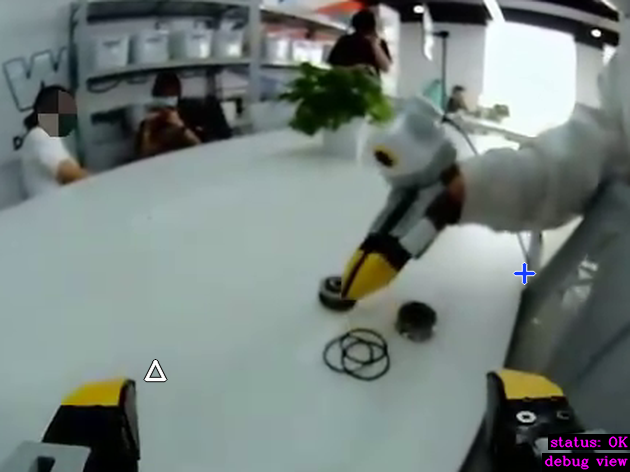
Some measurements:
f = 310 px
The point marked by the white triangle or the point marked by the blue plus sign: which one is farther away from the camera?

The point marked by the blue plus sign.

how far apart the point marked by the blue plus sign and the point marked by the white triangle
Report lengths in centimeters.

47.1 cm.

